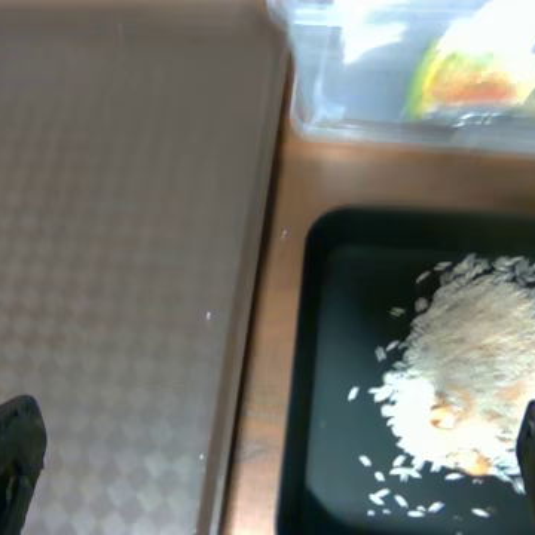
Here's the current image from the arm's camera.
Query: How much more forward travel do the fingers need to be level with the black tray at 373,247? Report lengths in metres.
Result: 0.202 metres
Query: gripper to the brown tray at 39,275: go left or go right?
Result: left
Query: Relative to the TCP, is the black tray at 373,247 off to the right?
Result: yes
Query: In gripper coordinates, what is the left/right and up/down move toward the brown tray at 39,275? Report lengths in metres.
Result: 0.157 metres left / 0.066 metres down
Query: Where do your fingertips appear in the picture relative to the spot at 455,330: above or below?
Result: below
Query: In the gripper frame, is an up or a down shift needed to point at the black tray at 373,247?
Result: down
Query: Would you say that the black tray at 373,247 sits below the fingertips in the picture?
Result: no
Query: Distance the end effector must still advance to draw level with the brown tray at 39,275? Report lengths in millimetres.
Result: 212 millimetres
